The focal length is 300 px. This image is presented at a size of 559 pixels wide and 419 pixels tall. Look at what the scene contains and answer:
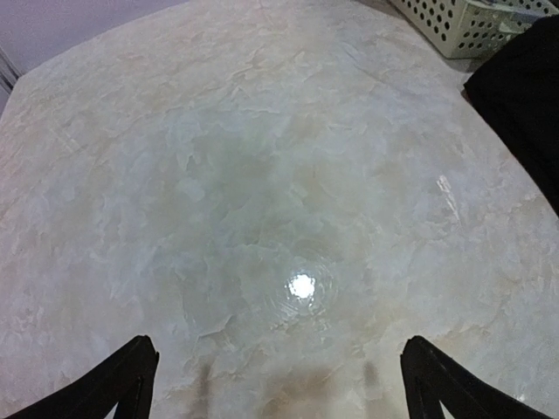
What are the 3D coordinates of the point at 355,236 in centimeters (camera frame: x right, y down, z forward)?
(5.2, 2.1, 19.3)

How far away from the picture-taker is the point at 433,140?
22.2 centimetres

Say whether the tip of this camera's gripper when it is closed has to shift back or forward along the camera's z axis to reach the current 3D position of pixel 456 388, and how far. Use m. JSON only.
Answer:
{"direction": "back", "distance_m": 0.035}

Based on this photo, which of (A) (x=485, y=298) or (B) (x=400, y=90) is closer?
(A) (x=485, y=298)

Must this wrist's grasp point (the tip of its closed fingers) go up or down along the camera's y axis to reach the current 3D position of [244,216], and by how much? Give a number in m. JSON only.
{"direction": "up", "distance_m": 0.044}

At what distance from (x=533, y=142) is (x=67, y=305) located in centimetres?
42.1

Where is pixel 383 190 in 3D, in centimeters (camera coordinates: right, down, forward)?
(7.7, -1.0, 20.6)

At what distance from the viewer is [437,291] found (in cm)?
17.2

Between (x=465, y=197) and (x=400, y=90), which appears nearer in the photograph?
(x=465, y=197)

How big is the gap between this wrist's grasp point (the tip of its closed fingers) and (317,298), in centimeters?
8.9

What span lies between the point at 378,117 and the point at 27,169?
0.366m

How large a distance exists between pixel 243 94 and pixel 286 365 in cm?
22.2

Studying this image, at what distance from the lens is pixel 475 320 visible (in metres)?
0.160

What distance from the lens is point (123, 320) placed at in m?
0.178

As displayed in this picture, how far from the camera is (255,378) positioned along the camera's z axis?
0.159 m

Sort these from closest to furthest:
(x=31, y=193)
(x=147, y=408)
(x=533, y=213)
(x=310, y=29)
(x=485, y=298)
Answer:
(x=147, y=408) → (x=485, y=298) → (x=533, y=213) → (x=31, y=193) → (x=310, y=29)

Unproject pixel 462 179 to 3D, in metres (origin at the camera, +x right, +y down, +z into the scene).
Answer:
(0.147, -0.020, 0.205)

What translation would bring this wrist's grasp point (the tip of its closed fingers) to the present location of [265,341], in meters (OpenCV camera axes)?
(-0.007, 0.031, 0.076)

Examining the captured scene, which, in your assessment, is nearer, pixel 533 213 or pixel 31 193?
pixel 533 213

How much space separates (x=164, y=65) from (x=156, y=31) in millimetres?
92

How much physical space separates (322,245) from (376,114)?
0.411 feet

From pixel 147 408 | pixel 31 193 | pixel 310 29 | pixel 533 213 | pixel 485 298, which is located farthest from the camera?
pixel 310 29

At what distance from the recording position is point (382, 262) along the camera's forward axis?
0.184 meters

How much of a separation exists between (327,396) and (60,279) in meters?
0.217

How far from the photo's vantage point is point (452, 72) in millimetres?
259

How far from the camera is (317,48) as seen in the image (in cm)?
28.1

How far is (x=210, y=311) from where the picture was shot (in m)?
0.179
